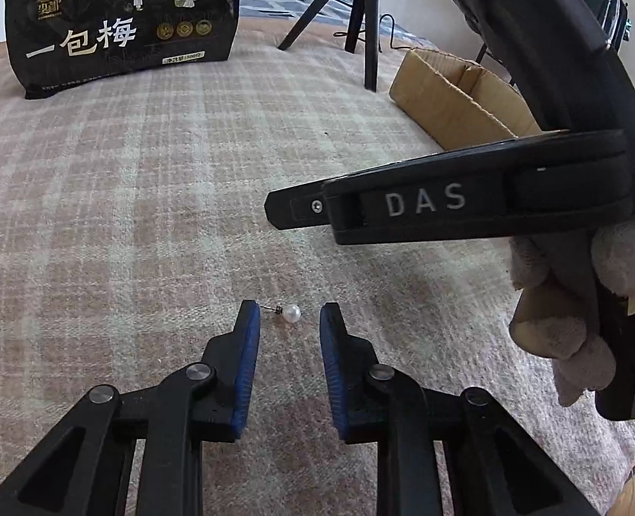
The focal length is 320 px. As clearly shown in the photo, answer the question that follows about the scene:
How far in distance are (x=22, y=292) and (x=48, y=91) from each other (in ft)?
0.731

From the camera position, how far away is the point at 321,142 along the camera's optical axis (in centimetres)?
23.0

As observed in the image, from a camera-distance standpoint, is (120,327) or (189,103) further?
(189,103)

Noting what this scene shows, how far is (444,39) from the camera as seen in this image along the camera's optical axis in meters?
1.626

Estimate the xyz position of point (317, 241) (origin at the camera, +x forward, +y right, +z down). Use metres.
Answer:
(0.174, 0.000, -0.009)

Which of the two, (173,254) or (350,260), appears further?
(350,260)

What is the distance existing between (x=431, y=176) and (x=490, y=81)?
403 millimetres

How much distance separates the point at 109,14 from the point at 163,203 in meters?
0.210

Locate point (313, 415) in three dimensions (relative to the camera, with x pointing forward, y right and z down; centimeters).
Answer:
(12.4, -0.1, 6.6)

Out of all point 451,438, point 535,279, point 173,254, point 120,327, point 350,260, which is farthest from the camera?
point 350,260

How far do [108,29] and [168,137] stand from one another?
14.8 cm

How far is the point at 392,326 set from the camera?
0.514ft

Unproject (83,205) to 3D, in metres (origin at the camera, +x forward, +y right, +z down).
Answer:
(0.143, -0.131, -0.027)

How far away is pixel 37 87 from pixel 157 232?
235mm

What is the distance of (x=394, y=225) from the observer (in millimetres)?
75

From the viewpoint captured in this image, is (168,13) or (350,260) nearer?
(350,260)

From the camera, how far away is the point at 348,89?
0.995 feet

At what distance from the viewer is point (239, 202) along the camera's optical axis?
17.6 centimetres

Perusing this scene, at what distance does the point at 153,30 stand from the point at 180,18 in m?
0.028

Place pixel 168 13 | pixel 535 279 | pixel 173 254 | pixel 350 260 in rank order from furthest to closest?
pixel 168 13
pixel 350 260
pixel 173 254
pixel 535 279

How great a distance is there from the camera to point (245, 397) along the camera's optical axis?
7.5cm

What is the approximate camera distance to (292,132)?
0.749ft

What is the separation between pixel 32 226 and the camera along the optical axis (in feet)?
0.409
